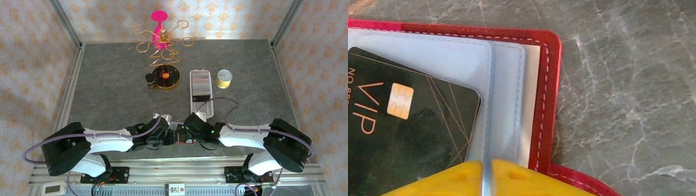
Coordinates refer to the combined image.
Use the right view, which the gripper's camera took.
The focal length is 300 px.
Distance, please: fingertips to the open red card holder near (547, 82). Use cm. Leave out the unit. 3.4
